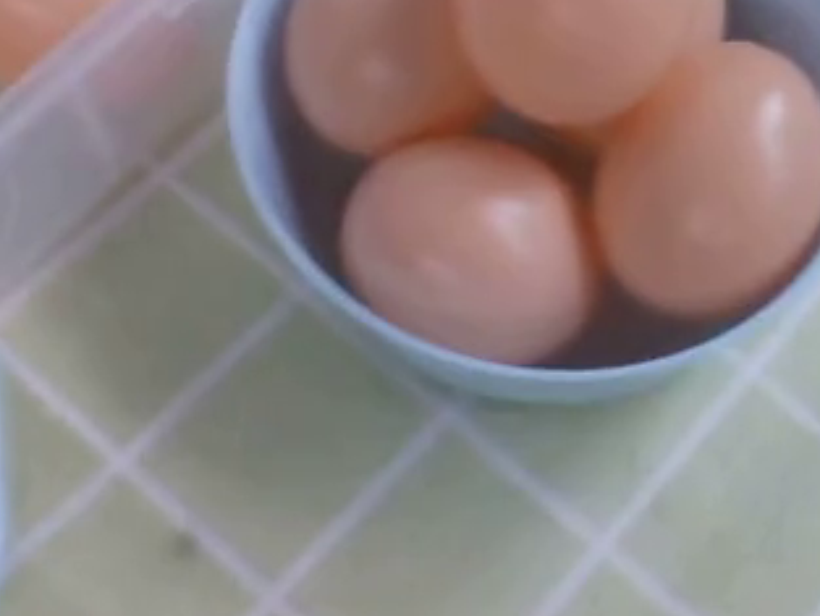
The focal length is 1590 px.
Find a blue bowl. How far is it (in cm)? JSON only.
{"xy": [784, 6], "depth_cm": 31.6}
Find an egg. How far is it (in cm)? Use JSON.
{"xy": [716, 176], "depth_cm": 28.0}
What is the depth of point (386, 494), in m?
0.310
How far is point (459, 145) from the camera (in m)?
0.296
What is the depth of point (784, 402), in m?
0.324
